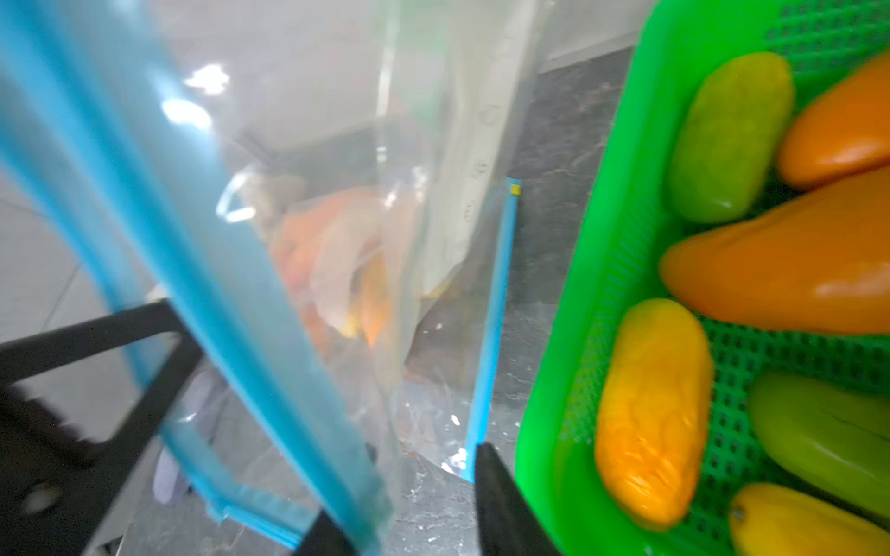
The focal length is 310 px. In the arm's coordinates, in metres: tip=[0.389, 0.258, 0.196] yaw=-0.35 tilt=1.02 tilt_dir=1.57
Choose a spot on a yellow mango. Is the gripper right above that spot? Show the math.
Yellow mango: at (656, 390)
Going straight down, the gripper lands at: (510, 453)
Gap right in the image ≈ 0.074 m
Gap up in the image ≈ 0.029 m
Image right, in the arm's axes = (cos(yaw), sin(yaw)) = (cos(-0.35), sin(-0.35)) = (0.939, -0.343)
Image up, in the arm's axes = (-sin(yaw), cos(yaw)) = (0.343, 0.939)
Move = gap right × image right + gap up × image up = 0.074 × (0.939, -0.343) + 0.029 × (0.343, 0.939) = (0.079, 0.002) m
Goal = tip + move = (0.389, 0.258) + (0.079, 0.002) = (0.468, 0.260) m
Distance to move = √(0.079² + 0.002²) = 0.079 m
Lined up (within 0.02 m)? 0.079 ≥ 0.02, so no
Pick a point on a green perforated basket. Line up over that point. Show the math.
Green perforated basket: at (626, 190)
Going straight down, the gripper lands at: (510, 453)
Gap right in the image ≈ 0.084 m
Gap up in the image ≈ 0.132 m
Image right, in the arm's axes = (cos(yaw), sin(yaw)) = (cos(-0.35), sin(-0.35)) = (0.939, -0.343)
Image up, in the arm's axes = (-sin(yaw), cos(yaw)) = (0.343, 0.939)
Move = gap right × image right + gap up × image up = 0.084 × (0.939, -0.343) + 0.132 × (0.343, 0.939) = (0.124, 0.095) m
Goal = tip + move = (0.389, 0.258) + (0.124, 0.095) = (0.513, 0.353) m
Distance to move = √(0.124² + 0.095²) = 0.156 m
Lined up already (within 0.02 m)? 0.156 ≥ 0.02, so no
